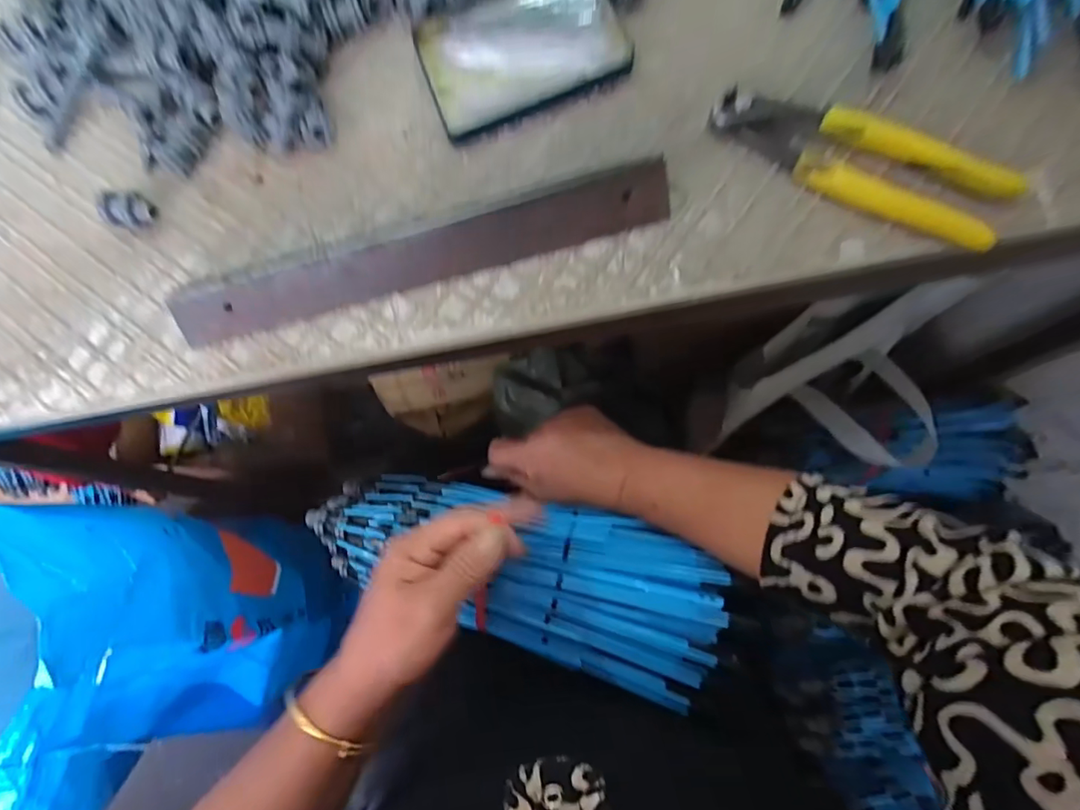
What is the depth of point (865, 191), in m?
0.287
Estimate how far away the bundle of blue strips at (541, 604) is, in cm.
39.3
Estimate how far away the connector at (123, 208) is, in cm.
36.9
